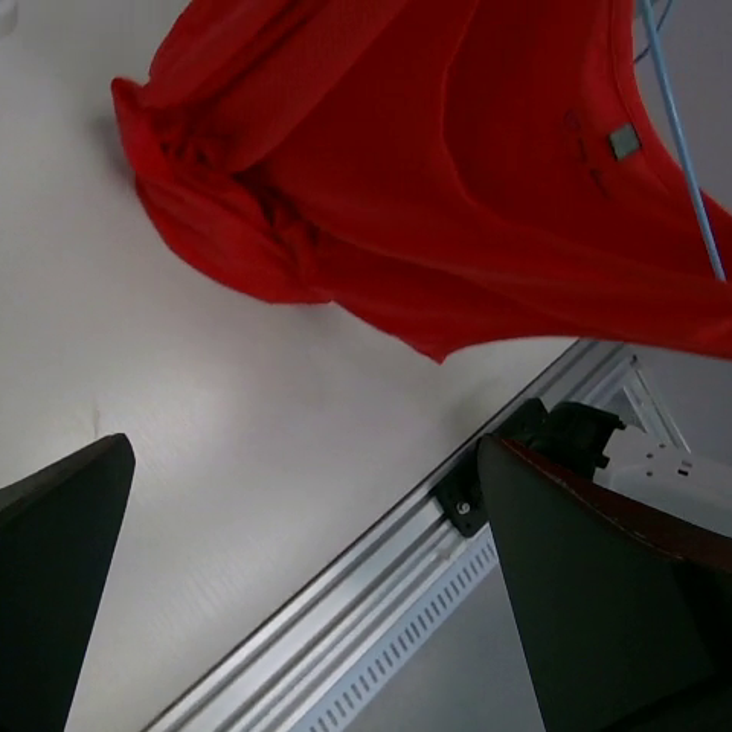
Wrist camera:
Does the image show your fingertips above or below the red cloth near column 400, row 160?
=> below
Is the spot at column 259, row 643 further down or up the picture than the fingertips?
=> down
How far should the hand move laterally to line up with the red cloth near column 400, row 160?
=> right by 6.1 centimetres
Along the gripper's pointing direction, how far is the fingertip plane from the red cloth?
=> approximately 28.0 centimetres
